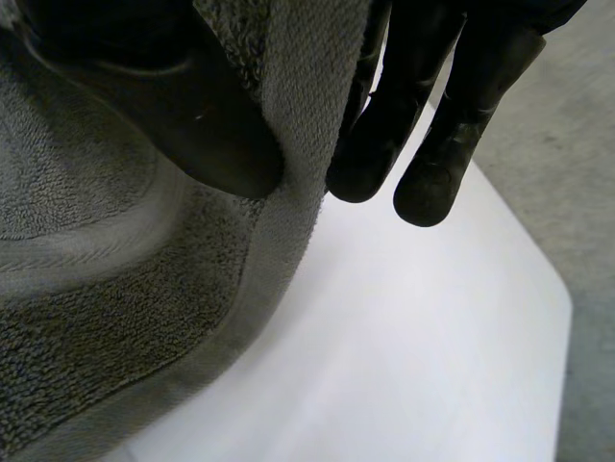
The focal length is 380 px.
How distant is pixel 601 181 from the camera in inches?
21.66

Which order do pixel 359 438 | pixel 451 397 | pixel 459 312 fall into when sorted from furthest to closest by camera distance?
pixel 459 312
pixel 451 397
pixel 359 438

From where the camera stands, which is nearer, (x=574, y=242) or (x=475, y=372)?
(x=475, y=372)

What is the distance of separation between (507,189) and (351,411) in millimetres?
517

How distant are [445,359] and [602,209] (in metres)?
0.413

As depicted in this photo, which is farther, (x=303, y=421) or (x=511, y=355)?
(x=511, y=355)

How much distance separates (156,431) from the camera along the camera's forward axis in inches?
7.26

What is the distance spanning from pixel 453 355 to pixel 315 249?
0.172 metres

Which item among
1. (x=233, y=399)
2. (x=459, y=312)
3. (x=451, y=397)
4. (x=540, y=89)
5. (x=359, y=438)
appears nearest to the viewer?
(x=233, y=399)

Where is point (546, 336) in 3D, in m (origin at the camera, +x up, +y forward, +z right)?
(-0.143, 0.494, 0.319)

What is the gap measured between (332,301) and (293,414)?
0.089 metres

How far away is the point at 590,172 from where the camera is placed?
0.553 meters

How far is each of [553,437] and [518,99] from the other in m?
0.457

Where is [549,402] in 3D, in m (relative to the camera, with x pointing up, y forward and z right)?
(-0.198, 0.424, 0.277)

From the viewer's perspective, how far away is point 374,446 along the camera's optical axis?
0.258m

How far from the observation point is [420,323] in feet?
1.132

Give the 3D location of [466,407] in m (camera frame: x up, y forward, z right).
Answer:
(-0.160, 0.334, 0.145)

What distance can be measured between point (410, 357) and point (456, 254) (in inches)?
6.75

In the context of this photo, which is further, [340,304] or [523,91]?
[523,91]

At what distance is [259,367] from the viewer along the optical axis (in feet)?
0.763

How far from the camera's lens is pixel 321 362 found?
0.858ft

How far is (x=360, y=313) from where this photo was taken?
305mm

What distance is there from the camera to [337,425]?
24.8 centimetres
